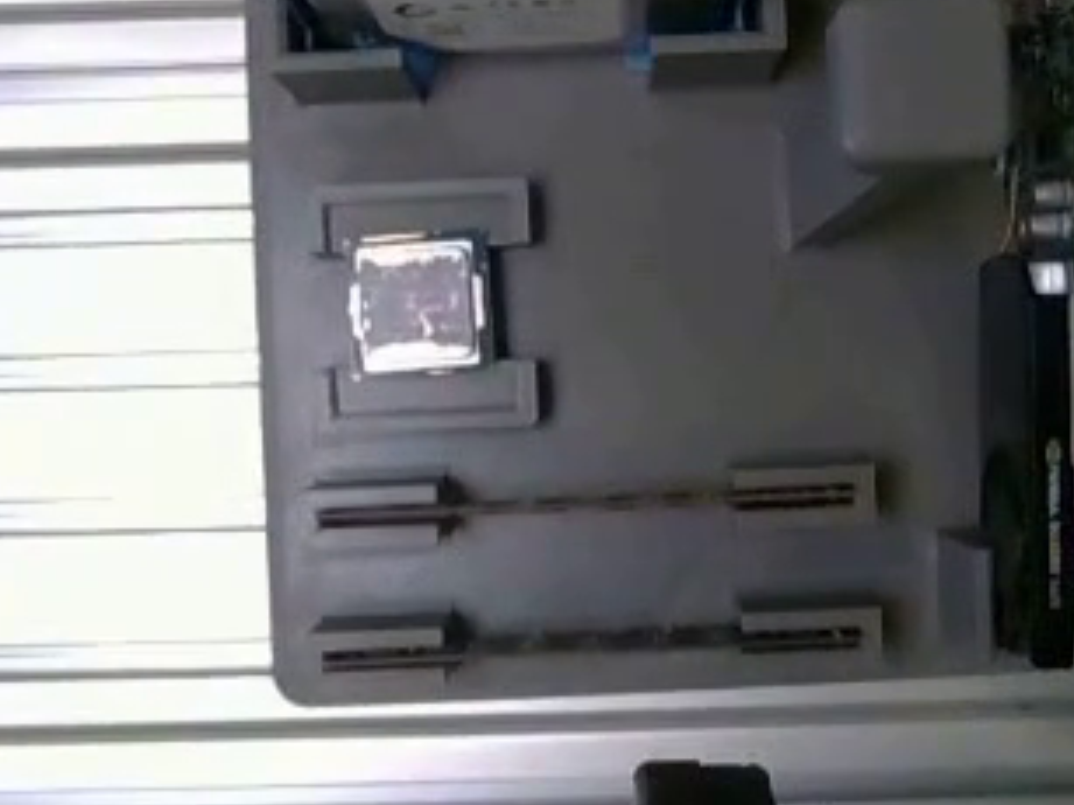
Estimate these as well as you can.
If you cut the photo in half but wanted to keep the graphics card at (1044, 467), which half would you throw away, left or right?
left
Rotating the image by a half turn, which half holds the graphics card at (1044, 467), right or left?
left
